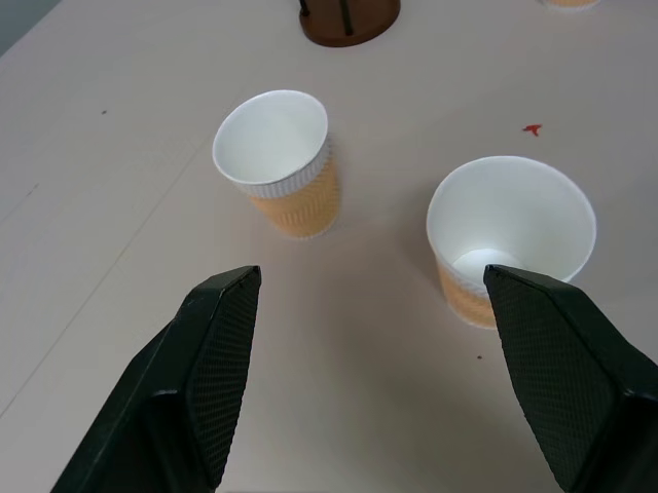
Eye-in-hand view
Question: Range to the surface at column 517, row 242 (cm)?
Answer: 23.6 centimeters

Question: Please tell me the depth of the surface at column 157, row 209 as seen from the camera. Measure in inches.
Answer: 14.1 inches

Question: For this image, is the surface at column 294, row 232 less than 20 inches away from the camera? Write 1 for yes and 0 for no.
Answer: 1

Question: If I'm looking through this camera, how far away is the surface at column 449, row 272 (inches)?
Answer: 7.8 inches

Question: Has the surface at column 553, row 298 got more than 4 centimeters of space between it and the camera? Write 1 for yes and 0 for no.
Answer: 1

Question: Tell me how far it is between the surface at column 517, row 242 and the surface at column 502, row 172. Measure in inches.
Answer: 2.1 inches

